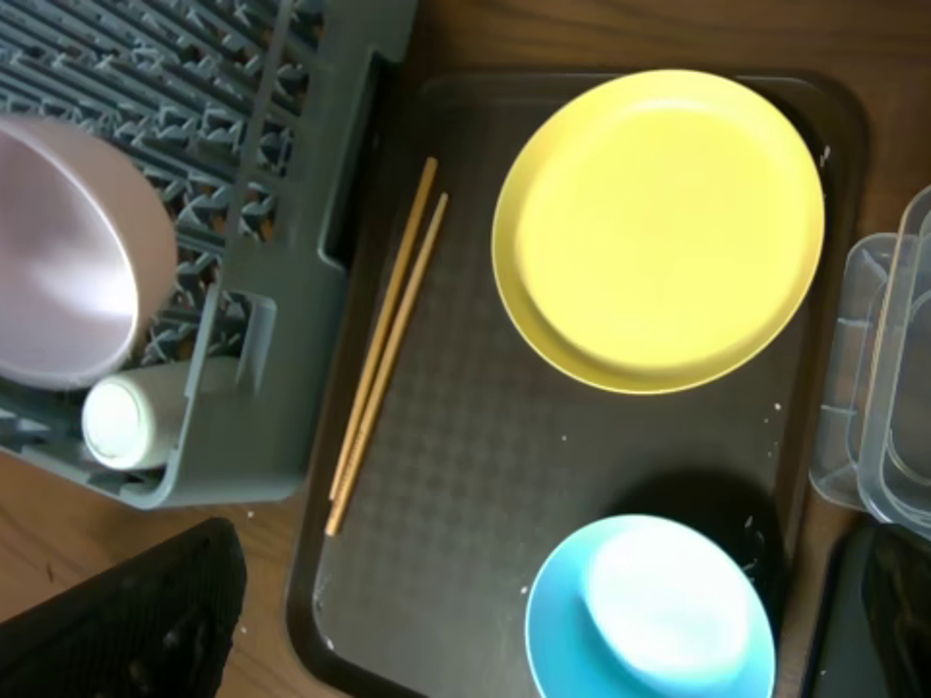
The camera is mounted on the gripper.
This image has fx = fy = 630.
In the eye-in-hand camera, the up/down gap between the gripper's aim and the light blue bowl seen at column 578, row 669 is 9 inches down.
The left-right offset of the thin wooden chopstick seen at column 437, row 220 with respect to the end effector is 3 inches left.
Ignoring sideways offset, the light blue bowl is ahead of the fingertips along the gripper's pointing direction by 6 inches.
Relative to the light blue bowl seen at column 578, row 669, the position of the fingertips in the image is higher.
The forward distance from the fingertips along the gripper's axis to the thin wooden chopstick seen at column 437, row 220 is 14 inches.
